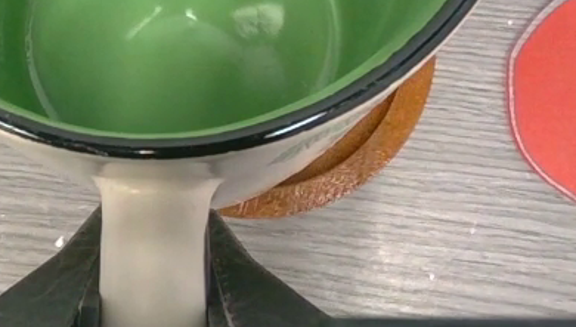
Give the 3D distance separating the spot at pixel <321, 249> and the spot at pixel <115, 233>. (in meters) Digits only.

0.121

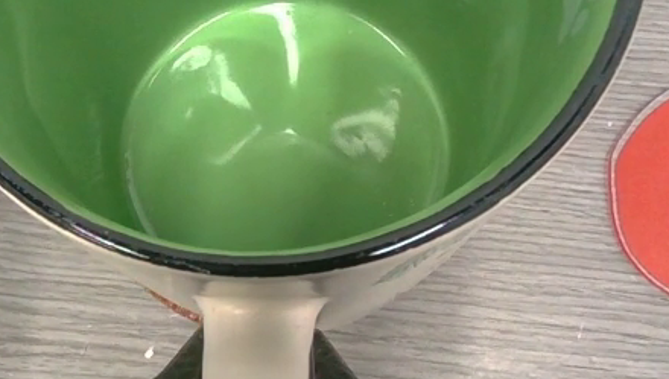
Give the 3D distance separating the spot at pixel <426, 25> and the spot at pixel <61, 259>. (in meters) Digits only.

0.127

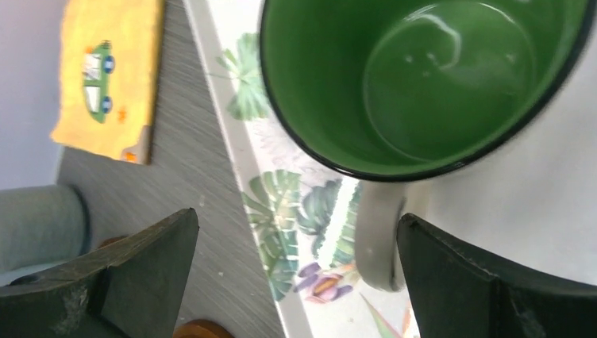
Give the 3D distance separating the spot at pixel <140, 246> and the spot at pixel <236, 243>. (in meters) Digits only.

0.195

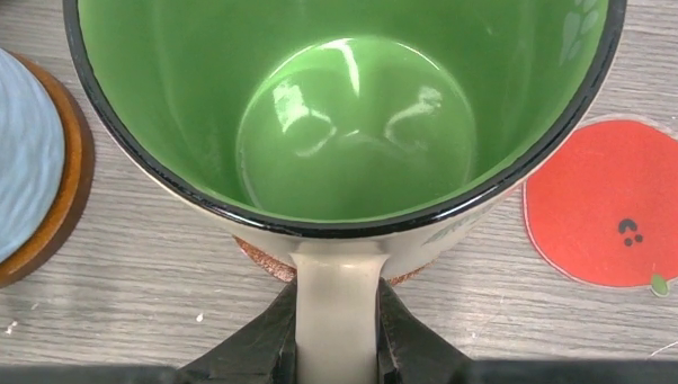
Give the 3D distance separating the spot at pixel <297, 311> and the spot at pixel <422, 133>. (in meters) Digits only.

0.095

